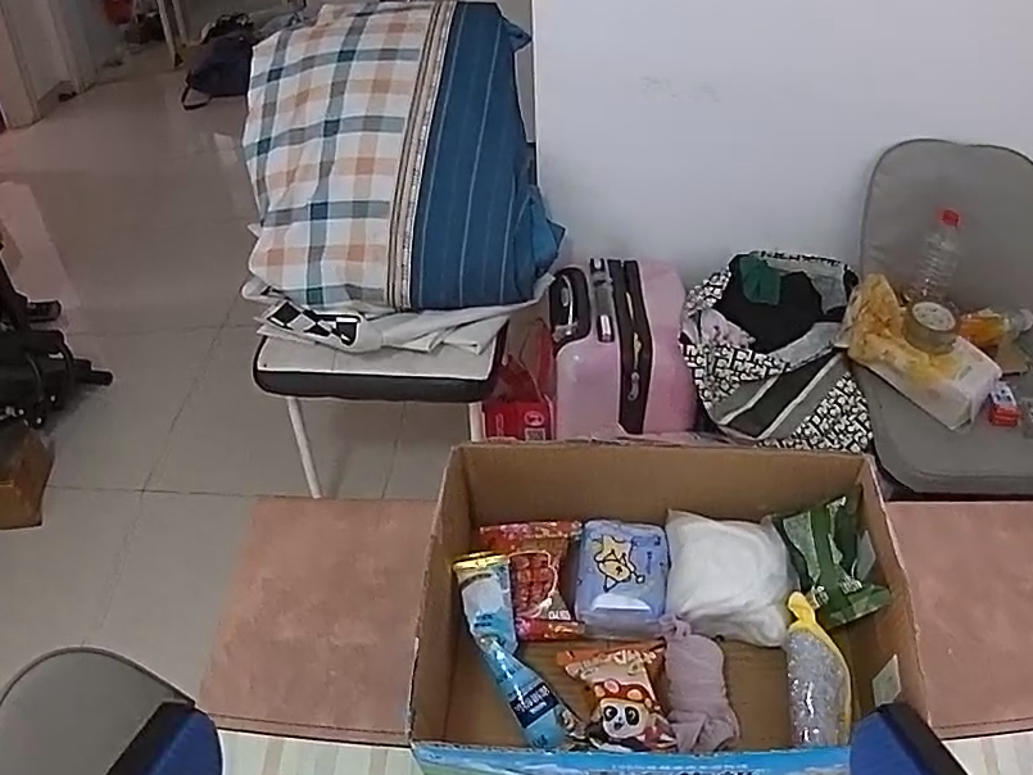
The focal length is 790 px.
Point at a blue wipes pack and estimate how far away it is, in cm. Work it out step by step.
Location: (620, 567)
Edges: (570, 575), (668, 579)
Apparent span = sqrt((668 - 570)^2 + (579 - 575)^2) = 98 px
Actual span: about 7.9 cm
Distance = focal length * actual span / apparent span = 790 * 7.9 / 98 = 63.7 cm
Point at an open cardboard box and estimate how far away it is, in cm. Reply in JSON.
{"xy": [440, 562], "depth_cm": 58.5}
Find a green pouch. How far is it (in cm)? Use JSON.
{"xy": [836, 557], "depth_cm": 56.9}
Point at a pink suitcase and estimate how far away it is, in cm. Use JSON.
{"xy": [630, 348], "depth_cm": 122.0}
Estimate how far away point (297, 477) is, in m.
1.745
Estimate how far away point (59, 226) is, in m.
2.647
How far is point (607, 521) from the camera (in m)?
0.665
